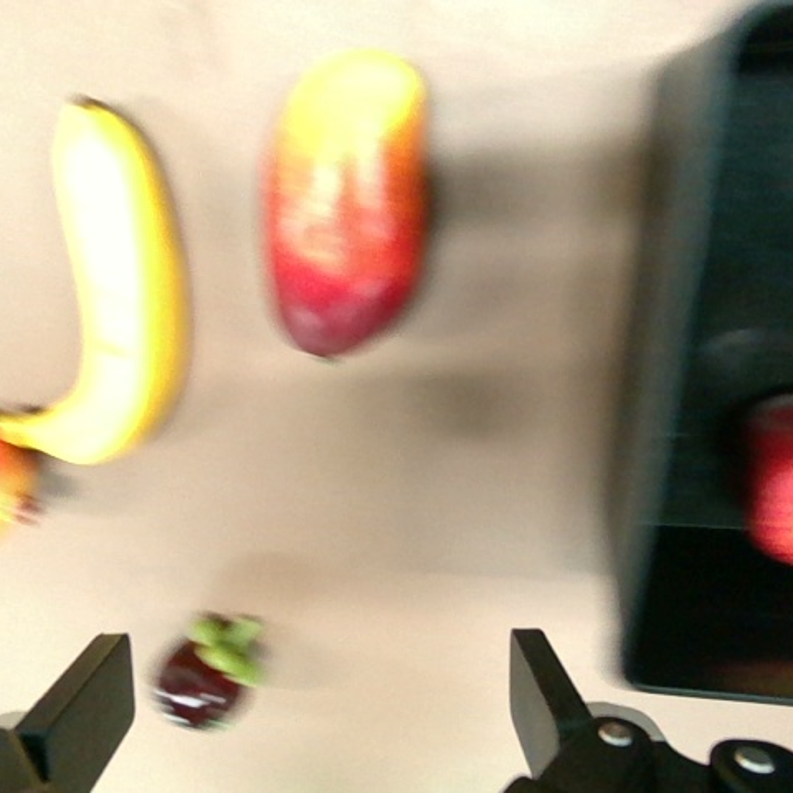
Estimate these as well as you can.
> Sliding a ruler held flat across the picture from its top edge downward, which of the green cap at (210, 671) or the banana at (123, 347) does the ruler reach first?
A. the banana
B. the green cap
A.
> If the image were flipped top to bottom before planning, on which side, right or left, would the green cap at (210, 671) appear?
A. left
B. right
A.
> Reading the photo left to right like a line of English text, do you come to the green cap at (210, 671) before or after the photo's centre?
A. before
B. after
A.
